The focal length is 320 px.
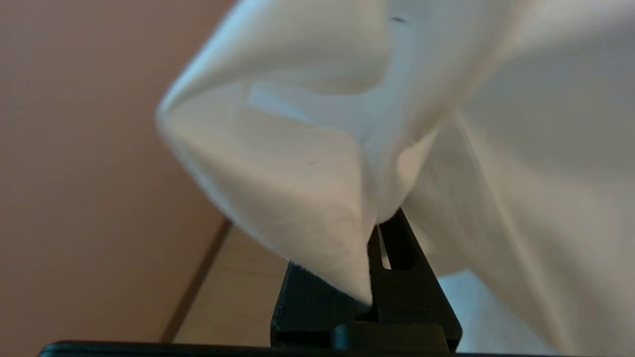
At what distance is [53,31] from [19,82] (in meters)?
0.138

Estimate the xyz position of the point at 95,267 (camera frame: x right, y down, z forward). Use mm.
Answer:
(-544, 199, 754)

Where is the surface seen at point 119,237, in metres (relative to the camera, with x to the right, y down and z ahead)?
(-0.520, 0.139, 0.807)

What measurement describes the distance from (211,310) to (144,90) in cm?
67.4

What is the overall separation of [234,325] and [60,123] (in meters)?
0.676

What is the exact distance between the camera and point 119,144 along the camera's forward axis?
80.8 centimetres

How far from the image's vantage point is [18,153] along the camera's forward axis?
2.032ft

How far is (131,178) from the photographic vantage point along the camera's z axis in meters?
0.841

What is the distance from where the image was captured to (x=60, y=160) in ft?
2.252

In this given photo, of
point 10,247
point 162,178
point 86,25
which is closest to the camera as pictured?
point 10,247

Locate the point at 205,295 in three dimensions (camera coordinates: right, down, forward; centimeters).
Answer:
(-38.7, 36.4, 103.9)

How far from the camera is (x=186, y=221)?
3.307 feet

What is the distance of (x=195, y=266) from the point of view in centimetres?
104.0

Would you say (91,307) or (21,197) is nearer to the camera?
(21,197)

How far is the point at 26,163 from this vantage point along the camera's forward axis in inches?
24.90

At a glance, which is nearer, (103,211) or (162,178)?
(103,211)

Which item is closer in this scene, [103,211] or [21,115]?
[21,115]

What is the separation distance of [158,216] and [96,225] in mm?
174

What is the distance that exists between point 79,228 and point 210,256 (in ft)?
1.450

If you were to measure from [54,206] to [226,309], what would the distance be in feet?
1.754

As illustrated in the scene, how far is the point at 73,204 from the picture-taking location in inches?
27.97

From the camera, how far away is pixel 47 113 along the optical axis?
2.179 ft

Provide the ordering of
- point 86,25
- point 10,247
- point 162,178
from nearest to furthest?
point 10,247, point 86,25, point 162,178
